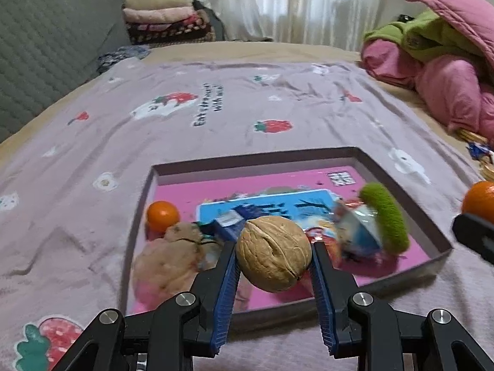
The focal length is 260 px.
Prompt: Reading the objects left to right like words in a sentence, does the snack wrapper come after or before the walnut?
Response: after

Prompt: Should I tell a person facing the camera to turn to their right from the blue packet @ x=230, y=225 to find the snack wrapper?
Response: no

Prompt: After a horizontal flip (left swapped with right), which half of the image would the part of the shallow grey box @ x=430, y=236 be in, left or right?
Response: left

Prompt: If a robot mixed up left and right and fetched what it thought was the left one of the beige plush toy and the walnut in this image, which would it bring, the beige plush toy or the walnut?
Response: the walnut

Prompt: Is it correct to say that the snack wrapper sits farther from the camera than the walnut?
Response: yes

Prompt: With focus locked on the walnut, does the snack wrapper sit in front of the focus or behind the focus?
Response: behind the focus

